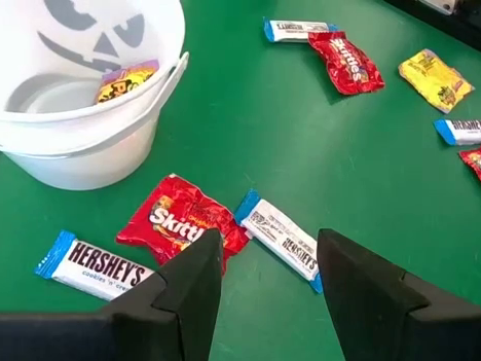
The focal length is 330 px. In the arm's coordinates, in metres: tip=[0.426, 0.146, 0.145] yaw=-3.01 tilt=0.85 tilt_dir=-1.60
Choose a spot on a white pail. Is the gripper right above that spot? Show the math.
White pail: pixel (67, 144)
Where the gripper would land: (220, 309)
Offset right in the image ≈ -0.094 m
Offset up in the image ≈ 0.065 m
Image right, in the arm's axes = (cos(yaw), sin(yaw)) = (cos(-3.01), sin(-3.01)) = (-0.991, -0.131)
Image up, in the arm's axes = (-sin(yaw), cos(yaw)) = (0.131, -0.991)
Move = offset right · image right + offset up · image up = -0.094 · (-0.991, -0.131) + 0.065 · (0.131, -0.991) = (0.102, -0.052) m
Goal = tip + move = (0.426, 0.146) + (0.102, -0.052) = (0.528, 0.094) m
Length of the move = √(0.102² + (-0.052)²) = 0.114 m
Lined up (within 0.02 m)? 0.114 ≥ 0.02, so no
